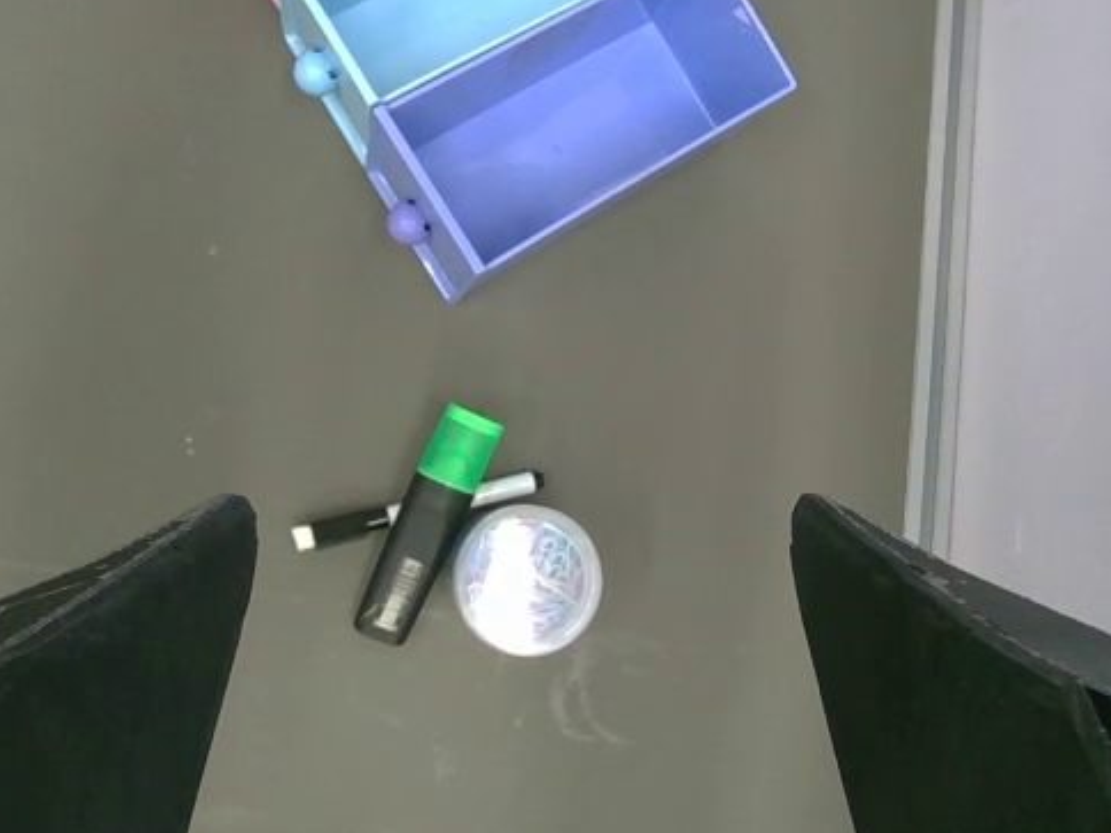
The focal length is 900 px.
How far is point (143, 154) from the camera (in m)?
0.39
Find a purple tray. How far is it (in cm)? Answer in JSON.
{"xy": [510, 148], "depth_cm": 42.4}
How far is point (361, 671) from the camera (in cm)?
38.7
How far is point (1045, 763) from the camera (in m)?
0.08
